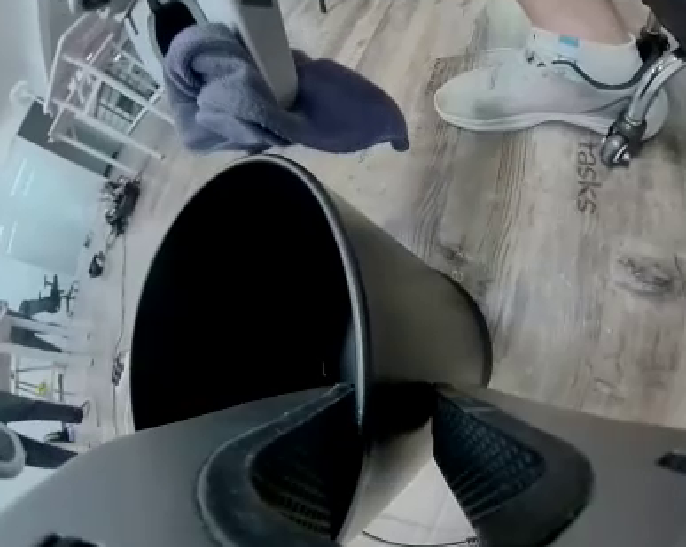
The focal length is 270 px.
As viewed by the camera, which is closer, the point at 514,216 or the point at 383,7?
the point at 514,216

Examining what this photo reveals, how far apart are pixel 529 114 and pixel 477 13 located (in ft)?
1.20

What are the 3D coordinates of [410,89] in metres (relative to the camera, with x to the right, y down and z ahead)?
(0.115, -0.346, 0.422)

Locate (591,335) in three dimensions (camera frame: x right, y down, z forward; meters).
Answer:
(0.250, 0.070, 0.201)

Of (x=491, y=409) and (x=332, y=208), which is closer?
(x=491, y=409)

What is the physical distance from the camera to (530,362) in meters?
0.23

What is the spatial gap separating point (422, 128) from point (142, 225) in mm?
1503

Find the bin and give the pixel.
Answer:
[390, 315]

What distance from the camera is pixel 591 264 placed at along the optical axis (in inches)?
8.37

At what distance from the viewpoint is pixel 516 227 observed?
0.893ft

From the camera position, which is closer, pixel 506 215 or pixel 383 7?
pixel 506 215

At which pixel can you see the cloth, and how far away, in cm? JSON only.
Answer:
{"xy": [265, 103], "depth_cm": 10.0}

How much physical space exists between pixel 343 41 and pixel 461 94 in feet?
1.83

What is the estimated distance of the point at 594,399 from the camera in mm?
186

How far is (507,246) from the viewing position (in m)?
0.28

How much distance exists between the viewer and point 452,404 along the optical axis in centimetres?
8.1

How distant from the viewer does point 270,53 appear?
101mm

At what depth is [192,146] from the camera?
0.15m

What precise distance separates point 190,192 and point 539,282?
1.08 m
